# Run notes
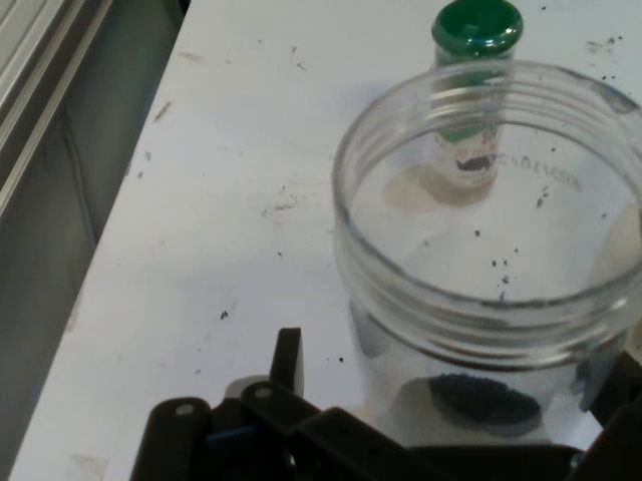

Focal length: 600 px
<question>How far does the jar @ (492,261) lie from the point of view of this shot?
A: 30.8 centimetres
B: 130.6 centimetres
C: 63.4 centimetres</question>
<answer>A</answer>
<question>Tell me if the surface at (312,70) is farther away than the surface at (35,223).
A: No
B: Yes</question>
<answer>A</answer>
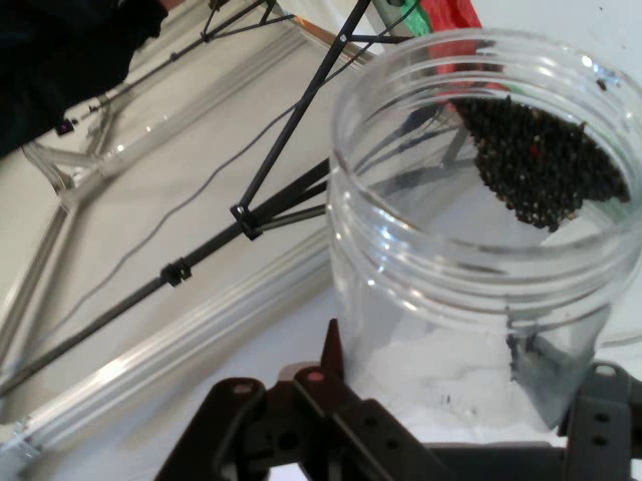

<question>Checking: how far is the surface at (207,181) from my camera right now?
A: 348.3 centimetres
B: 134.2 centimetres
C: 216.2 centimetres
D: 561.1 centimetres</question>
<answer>C</answer>
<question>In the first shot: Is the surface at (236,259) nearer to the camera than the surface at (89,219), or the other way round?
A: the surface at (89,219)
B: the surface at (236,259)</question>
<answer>B</answer>
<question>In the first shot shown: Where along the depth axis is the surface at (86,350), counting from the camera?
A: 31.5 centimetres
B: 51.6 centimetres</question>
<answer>A</answer>
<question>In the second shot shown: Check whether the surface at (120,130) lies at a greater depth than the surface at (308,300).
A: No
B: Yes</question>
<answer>B</answer>
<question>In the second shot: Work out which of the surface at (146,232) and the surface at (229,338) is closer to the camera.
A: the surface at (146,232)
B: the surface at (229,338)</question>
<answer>B</answer>
